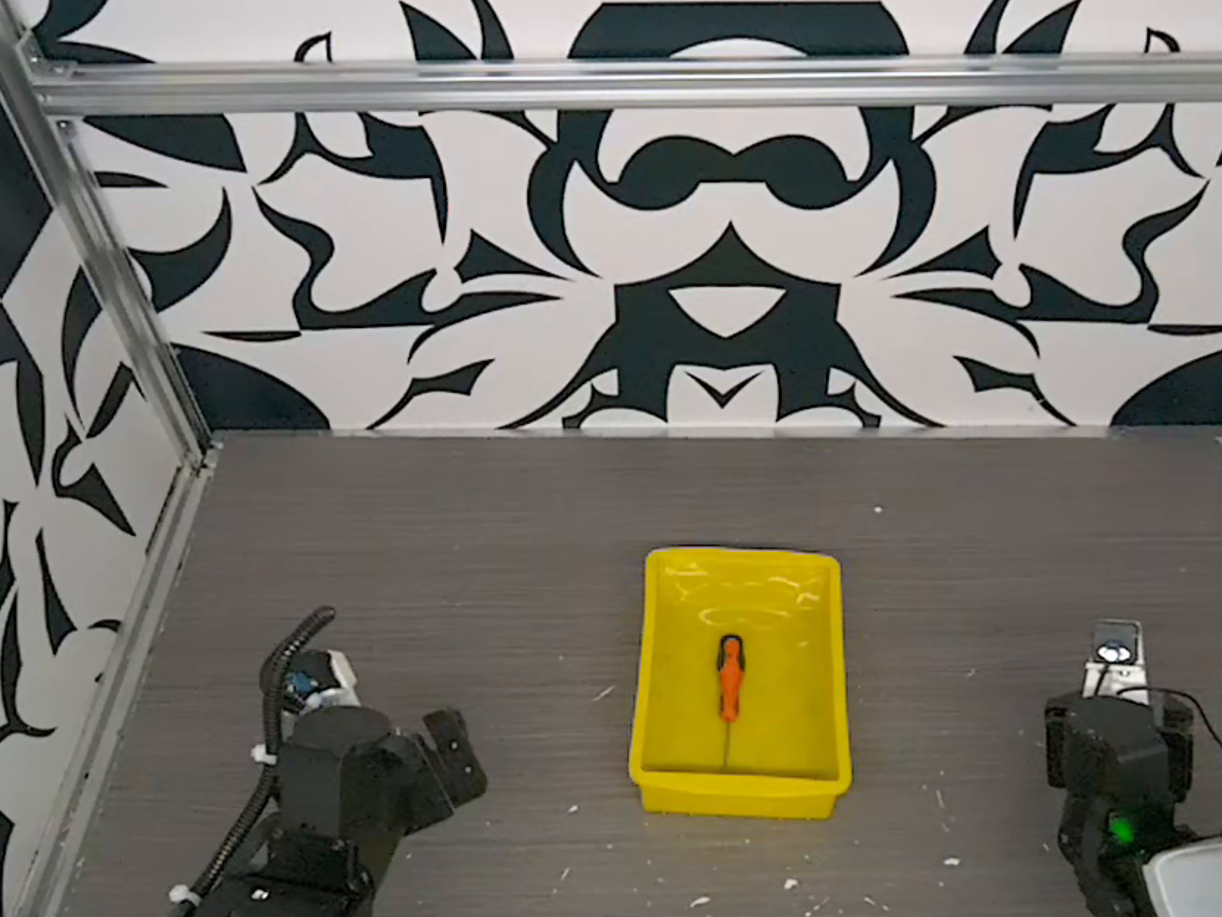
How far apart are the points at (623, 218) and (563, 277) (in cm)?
9.2
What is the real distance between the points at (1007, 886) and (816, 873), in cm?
15.8
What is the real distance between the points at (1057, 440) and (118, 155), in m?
0.999
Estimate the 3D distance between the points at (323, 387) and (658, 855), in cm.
64.4
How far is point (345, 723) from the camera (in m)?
0.671
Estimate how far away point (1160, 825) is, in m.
0.750
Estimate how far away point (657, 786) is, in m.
0.908
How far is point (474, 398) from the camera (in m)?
1.245
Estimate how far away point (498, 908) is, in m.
0.897
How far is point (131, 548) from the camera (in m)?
1.187
